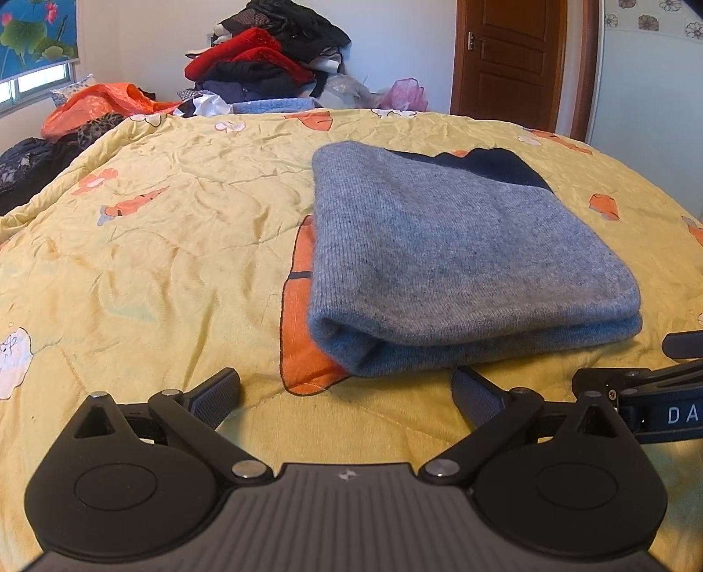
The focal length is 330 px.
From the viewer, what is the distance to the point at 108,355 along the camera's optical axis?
0.150 meters

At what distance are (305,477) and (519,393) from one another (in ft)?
0.236

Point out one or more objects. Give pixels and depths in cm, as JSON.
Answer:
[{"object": "quilt", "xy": [154, 247], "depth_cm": 23.2}]

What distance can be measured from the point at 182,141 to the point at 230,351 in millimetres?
489

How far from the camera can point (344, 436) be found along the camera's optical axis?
0.127 meters

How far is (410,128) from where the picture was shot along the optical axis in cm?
52.7

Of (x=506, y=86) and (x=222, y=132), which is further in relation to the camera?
(x=506, y=86)

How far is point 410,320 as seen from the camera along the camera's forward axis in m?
0.143

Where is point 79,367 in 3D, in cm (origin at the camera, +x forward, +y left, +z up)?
(14.0, 15.5, -4.3)

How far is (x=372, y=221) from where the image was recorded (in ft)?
0.568

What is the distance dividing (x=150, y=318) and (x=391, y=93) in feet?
6.879

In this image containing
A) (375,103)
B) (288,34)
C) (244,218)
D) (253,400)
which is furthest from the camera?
(375,103)

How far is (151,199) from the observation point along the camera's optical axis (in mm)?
308

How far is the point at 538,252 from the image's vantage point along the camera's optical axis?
0.601 ft

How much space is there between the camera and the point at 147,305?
7.13 inches

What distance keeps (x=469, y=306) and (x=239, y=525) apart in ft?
0.457

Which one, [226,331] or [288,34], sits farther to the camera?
[288,34]

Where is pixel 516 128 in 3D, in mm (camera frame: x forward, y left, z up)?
(639, -407, 394)
